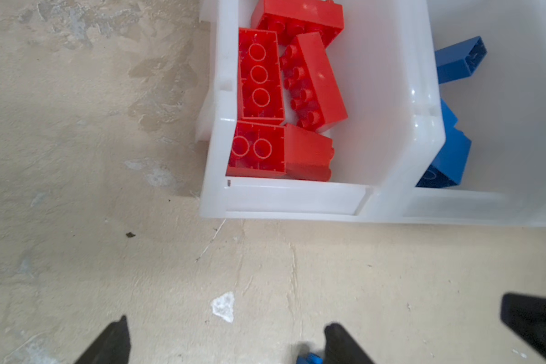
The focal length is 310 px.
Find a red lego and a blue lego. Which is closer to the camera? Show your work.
Red lego: at (286, 13), depth ≈ 22.1 cm
Blue lego: at (459, 59), depth ≈ 24.5 cm
Depths: 22.1 < 24.5
Closer to the camera: red lego
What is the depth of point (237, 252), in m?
0.211
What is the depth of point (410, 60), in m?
0.179
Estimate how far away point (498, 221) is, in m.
0.225
